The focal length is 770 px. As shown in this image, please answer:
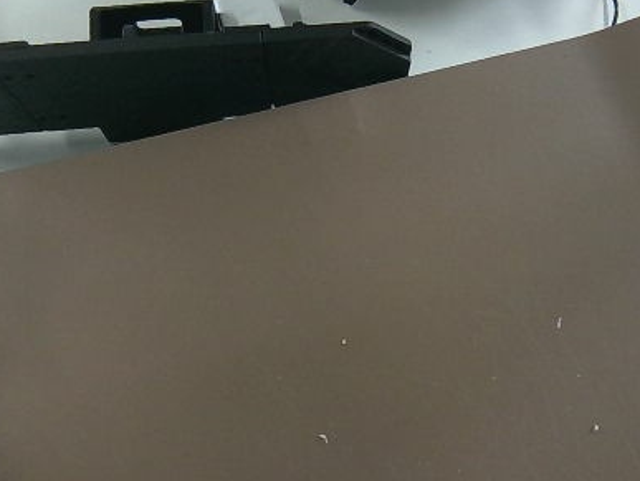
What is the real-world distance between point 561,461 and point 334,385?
154 mm

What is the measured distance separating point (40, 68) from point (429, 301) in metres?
0.309

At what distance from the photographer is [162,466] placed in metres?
0.496

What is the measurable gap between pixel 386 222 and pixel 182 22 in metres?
0.266

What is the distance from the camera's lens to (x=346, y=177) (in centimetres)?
54.7

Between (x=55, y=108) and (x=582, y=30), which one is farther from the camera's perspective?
(x=582, y=30)

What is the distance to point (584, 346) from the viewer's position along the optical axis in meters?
0.514

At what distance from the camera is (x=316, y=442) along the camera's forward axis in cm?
49.9

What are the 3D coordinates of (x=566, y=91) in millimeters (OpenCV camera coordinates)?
(184, -111, 564)

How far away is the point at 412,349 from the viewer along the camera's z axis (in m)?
0.515

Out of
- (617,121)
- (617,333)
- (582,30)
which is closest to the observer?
(617,333)

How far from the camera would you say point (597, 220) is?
53.8cm

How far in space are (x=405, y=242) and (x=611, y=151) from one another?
0.547ft

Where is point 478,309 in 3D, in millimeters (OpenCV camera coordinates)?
(108, 47, 521)

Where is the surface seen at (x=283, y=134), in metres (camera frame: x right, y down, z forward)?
(-0.026, -0.076, 0.555)

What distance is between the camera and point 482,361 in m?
0.512

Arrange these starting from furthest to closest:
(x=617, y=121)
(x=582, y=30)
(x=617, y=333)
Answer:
(x=582, y=30) → (x=617, y=121) → (x=617, y=333)

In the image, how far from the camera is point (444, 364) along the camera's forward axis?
51.2 centimetres

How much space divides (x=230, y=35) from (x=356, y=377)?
0.245 metres

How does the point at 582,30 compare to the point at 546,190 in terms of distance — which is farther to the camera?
the point at 582,30

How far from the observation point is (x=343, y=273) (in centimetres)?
52.9

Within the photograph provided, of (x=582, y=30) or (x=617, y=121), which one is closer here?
(x=617, y=121)

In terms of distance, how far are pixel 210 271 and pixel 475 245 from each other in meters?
0.184
